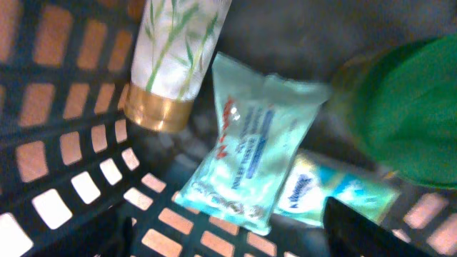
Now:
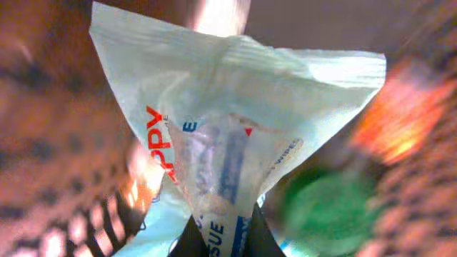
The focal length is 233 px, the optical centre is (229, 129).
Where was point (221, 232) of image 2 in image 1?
on the gripper
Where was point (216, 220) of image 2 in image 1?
moved
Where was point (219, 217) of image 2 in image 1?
moved
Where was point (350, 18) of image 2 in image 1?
out of view
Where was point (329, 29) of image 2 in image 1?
out of view
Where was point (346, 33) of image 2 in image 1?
out of view
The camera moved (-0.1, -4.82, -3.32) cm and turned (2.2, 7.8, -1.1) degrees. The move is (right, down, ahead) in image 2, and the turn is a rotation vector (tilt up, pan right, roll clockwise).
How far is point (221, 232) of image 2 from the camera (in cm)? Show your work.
Same point in image 1: it moves with the camera, so can't triangulate
Depth by eye ~ 6.9 cm
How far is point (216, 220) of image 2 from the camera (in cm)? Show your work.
Same point in image 1: it moved, so can't triangulate
Depth by eye ~ 6.9 cm
